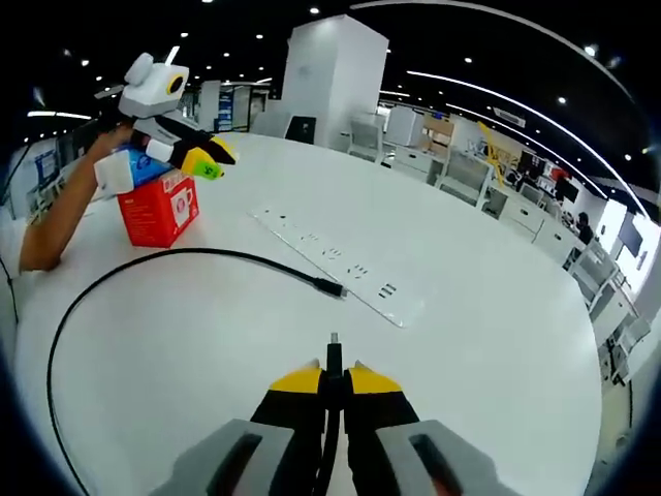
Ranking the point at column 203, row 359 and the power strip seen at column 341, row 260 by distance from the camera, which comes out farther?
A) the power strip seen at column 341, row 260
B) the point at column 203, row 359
A) the power strip seen at column 341, row 260

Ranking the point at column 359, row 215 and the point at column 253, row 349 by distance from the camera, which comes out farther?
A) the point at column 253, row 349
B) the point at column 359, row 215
B) the point at column 359, row 215

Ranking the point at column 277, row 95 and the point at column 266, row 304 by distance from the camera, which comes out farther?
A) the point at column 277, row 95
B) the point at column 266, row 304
A) the point at column 277, row 95

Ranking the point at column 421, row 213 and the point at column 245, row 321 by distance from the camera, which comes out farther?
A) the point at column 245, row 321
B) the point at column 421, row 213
B) the point at column 421, row 213

